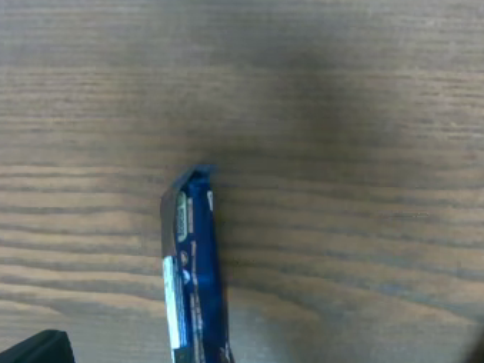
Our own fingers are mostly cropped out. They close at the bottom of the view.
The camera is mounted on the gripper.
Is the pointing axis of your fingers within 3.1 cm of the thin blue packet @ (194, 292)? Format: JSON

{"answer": false}

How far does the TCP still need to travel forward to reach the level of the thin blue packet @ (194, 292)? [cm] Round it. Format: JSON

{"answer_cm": 10}

